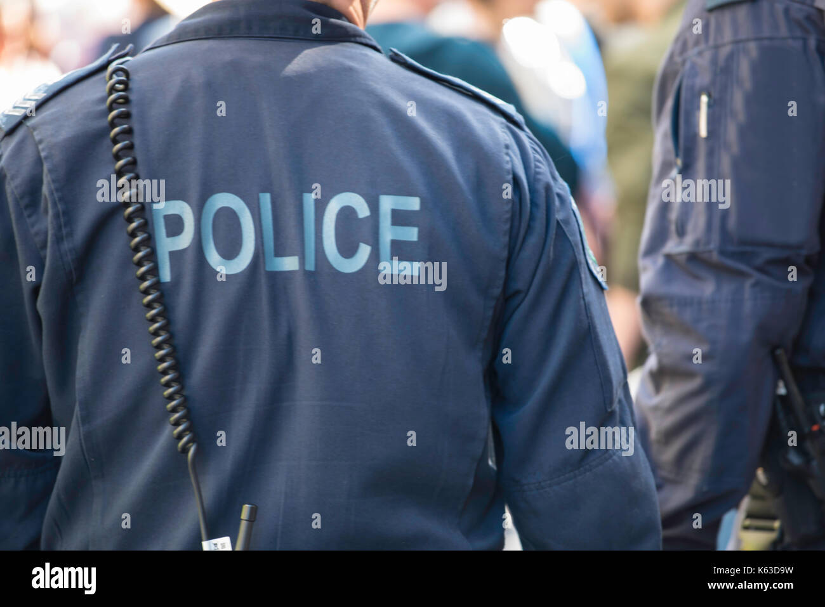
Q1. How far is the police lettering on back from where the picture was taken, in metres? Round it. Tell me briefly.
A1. Depth: 1.2 m.

